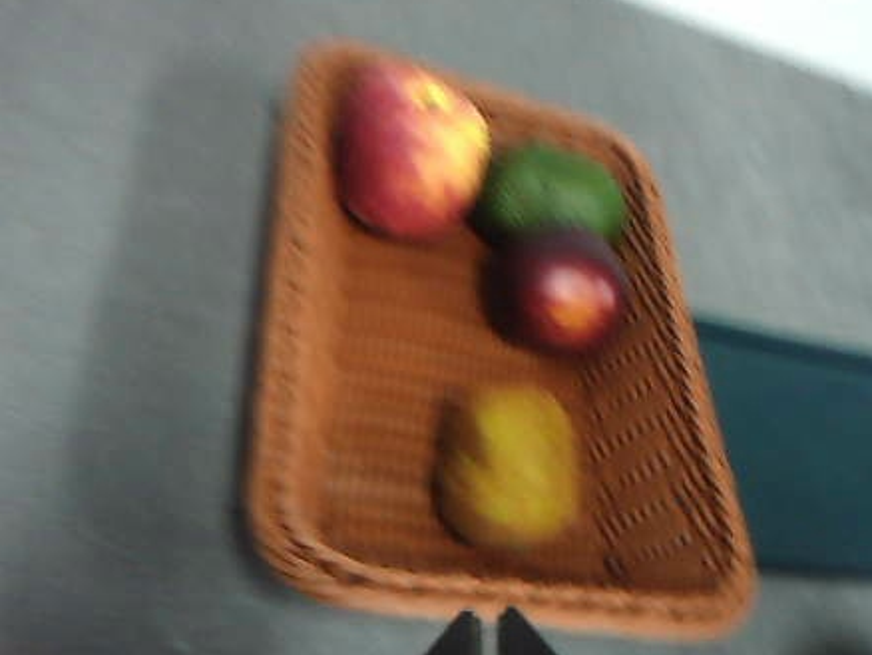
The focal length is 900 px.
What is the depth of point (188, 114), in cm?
45.4
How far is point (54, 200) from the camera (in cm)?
39.3
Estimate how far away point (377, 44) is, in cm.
55.6
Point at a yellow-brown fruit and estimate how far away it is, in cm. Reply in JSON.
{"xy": [510, 462], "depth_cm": 34.2}
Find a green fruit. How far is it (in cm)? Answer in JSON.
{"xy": [550, 192], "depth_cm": 44.4}
